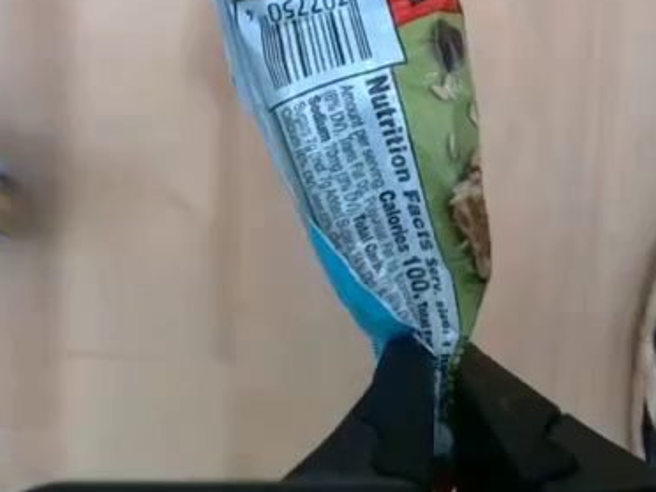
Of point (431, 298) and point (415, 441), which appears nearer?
point (415, 441)

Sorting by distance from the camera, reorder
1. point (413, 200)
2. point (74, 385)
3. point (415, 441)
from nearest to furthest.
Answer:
point (415, 441), point (413, 200), point (74, 385)

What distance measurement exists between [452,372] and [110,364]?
0.337 ft

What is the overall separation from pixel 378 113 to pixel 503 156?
56 millimetres

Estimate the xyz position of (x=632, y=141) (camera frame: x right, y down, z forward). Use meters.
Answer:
(0.074, -0.025, 0.133)

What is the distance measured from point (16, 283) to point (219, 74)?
0.260 ft

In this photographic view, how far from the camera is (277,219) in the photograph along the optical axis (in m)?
0.149

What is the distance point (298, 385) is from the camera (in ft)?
0.476

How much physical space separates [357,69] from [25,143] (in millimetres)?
112

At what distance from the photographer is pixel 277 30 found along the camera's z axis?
0.321 feet

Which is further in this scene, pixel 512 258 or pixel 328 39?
pixel 512 258

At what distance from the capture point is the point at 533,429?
67 mm

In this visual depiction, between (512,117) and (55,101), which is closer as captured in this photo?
(512,117)

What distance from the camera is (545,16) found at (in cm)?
13.9

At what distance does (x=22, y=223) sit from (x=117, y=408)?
57mm

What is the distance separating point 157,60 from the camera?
159 mm

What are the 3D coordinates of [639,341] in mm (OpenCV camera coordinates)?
(74, 23, 127)

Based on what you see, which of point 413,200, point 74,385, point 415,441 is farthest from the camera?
point 74,385

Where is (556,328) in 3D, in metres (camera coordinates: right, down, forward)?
(0.056, 0.020, 0.133)

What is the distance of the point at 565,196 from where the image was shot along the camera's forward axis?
135mm

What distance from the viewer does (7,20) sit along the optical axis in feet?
0.552

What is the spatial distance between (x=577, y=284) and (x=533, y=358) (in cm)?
2.1

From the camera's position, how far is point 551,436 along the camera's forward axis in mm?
64
